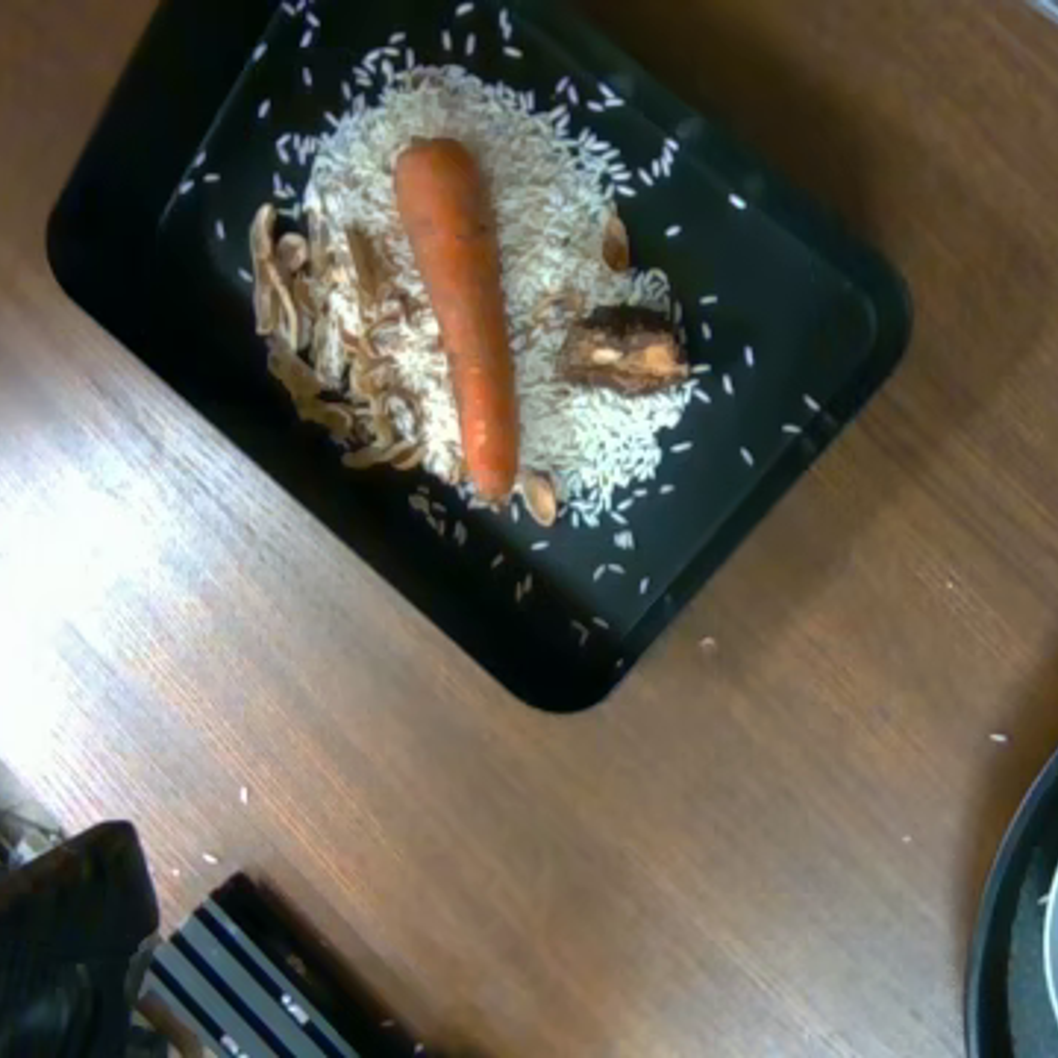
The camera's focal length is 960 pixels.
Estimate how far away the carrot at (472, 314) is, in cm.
32.3
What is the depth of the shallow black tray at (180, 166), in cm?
34.3
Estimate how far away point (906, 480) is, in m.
0.33
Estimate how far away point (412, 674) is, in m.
0.39
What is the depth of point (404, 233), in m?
0.34
